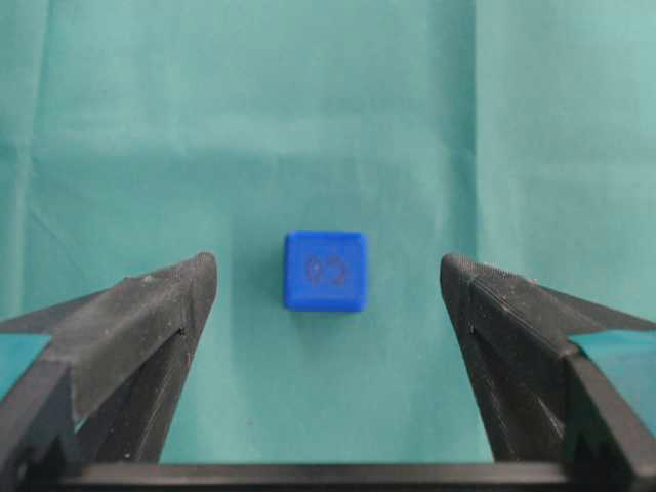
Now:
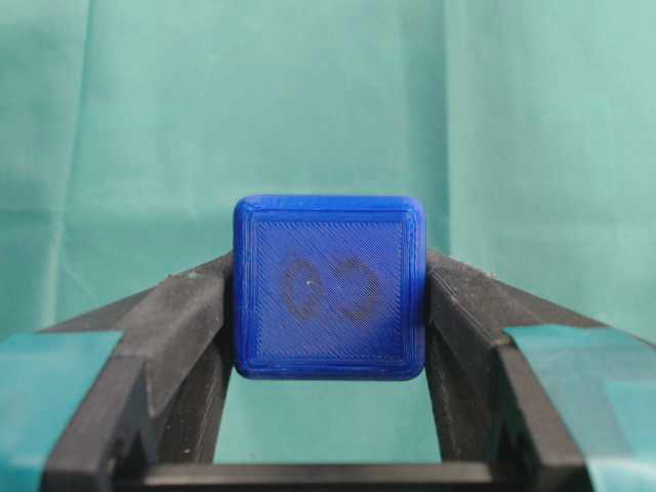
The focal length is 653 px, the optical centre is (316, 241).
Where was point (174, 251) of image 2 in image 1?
[158, 192]
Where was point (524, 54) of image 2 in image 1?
out of view
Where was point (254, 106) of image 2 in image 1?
[250, 23]
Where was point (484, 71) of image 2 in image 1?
out of view
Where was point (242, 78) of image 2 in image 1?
out of view
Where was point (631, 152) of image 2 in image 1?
out of view
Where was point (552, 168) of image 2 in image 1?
[596, 98]
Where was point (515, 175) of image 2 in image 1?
[552, 106]
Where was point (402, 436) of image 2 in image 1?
[417, 403]
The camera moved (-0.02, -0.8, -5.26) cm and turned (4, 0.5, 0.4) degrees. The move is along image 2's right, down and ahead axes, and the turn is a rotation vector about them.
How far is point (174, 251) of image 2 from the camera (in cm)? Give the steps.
Match in image 1: (158, 192)
Lens distortion: small
With the camera's turn undone = (158, 192) rotated by (-4, -0.5, -0.4) degrees = (152, 239)
Disparity in x = 152 - 174 = -22 px
Pixels from centre = 152 - 316 = -164 px
Depth = (focal length * move right - pixels from centre * move ahead) / disparity = (653 * (-0.02) - (-164) * (-5.26)) / (-22) = (-13.06 - 862.64) / (-22) = -875.7 / (-22) = 39.8 cm
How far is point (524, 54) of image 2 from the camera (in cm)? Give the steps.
Match in image 1: out of view, so can't triangulate
Depth ≈ 43.0 cm
